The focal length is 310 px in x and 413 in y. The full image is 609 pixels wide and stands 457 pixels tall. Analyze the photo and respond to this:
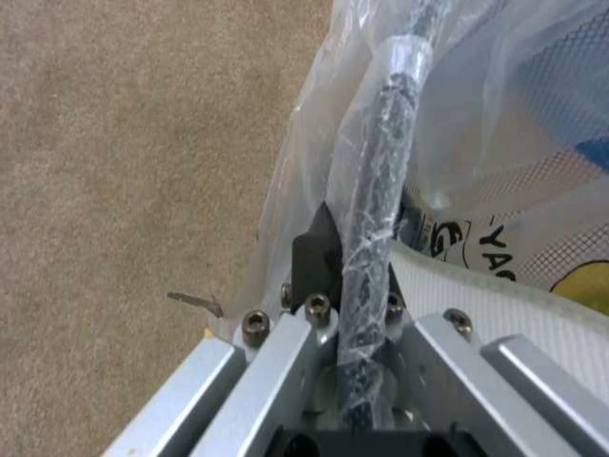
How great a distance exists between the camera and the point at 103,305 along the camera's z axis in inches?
12.98

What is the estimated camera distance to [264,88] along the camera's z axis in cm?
43.4

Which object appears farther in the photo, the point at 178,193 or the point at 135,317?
the point at 178,193

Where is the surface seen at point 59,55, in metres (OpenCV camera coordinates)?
(-0.286, -0.152, 0.360)

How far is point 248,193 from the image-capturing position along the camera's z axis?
40.2 centimetres

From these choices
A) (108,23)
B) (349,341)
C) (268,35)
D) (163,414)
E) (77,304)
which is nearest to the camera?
(163,414)

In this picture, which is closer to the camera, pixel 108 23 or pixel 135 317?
pixel 135 317

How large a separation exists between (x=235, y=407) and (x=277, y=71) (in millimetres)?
428

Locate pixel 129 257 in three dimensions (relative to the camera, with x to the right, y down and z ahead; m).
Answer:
(-0.196, 0.024, 0.346)

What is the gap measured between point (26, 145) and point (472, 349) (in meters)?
0.443

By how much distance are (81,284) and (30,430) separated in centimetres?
10.9

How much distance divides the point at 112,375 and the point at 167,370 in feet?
0.174

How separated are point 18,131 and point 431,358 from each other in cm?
44.4

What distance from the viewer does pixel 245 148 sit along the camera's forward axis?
41.2cm

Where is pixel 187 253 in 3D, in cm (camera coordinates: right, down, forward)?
(-13.7, 2.2, 36.5)

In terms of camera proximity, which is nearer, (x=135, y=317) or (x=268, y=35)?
(x=135, y=317)

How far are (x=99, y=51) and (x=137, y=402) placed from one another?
0.311 meters

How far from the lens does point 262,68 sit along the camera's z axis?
438mm

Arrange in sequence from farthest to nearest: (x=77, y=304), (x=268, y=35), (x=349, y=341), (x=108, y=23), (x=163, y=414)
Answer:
(x=268, y=35), (x=108, y=23), (x=77, y=304), (x=349, y=341), (x=163, y=414)

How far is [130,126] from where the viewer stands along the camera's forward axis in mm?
369

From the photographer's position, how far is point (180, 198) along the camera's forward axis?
1.228 feet

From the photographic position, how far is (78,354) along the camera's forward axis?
31.5 centimetres

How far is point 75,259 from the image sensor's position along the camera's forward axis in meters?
0.330
